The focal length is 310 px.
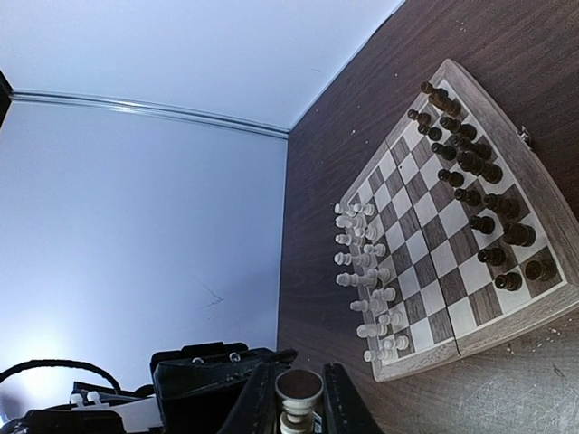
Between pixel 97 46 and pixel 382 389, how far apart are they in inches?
35.24

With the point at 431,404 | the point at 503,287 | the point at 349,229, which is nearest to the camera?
the point at 503,287

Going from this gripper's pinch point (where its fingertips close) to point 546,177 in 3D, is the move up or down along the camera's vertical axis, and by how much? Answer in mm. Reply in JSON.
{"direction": "up", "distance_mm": 84}

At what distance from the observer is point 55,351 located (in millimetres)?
576

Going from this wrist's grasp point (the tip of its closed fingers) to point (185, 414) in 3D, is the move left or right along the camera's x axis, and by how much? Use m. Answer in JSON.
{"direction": "left", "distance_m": 0.057}

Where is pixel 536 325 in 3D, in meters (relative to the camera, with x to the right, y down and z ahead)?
(0.190, 0.087, 0.176)

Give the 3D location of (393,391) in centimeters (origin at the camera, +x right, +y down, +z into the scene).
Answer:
(12.8, 22.7, 33.7)

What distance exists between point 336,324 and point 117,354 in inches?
22.47

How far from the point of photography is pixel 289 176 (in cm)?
83.5

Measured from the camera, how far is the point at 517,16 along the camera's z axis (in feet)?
0.71

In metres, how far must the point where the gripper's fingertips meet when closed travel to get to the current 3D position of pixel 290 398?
0.02

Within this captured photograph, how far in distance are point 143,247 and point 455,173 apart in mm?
732

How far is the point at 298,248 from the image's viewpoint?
0.71 m

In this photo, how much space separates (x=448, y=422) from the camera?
24.4cm

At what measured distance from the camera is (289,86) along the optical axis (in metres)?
0.73

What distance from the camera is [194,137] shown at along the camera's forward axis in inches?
33.81

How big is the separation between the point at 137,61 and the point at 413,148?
67.3 cm

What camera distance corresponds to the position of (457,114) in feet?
0.91

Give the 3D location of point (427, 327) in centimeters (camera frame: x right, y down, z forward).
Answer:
(13.8, 11.7, 28.2)

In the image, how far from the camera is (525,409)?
174mm

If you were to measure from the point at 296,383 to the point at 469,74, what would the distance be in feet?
1.12

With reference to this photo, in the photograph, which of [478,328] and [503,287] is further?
[478,328]

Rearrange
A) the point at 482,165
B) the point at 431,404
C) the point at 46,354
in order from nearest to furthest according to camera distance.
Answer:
1. the point at 482,165
2. the point at 431,404
3. the point at 46,354

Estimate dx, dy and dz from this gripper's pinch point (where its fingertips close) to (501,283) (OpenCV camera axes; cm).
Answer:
(15.4, -0.3, 9.7)

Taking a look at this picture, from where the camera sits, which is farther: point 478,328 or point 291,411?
point 478,328

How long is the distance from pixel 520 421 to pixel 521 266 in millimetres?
141

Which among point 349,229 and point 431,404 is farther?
point 349,229
